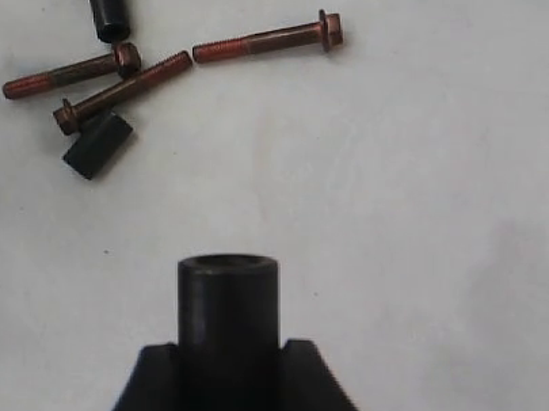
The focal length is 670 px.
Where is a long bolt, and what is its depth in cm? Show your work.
Pixel: (71, 118)
Endpoints: (57, 123), (185, 51)
Apparent span = √((185 − 57)² + (123 − 51)²) = 147 px
Actual span ≈ 6.9 cm
Depth = focal length × actual span ÷ apparent span = 670 × 6.9 ÷ 147 = 31.4 cm
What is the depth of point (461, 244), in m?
0.280
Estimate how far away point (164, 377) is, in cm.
10.1
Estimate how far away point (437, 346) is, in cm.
27.2
